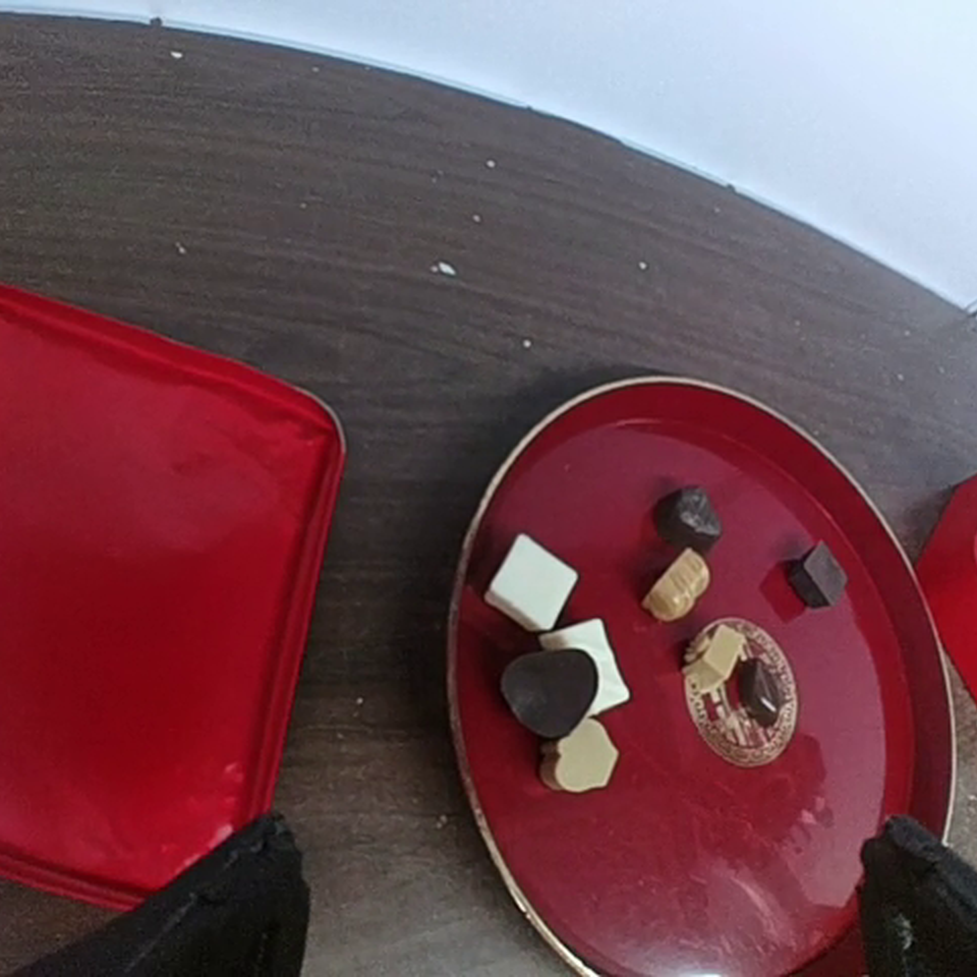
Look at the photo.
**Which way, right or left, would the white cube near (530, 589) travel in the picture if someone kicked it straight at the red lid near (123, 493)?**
left

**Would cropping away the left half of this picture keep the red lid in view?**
no

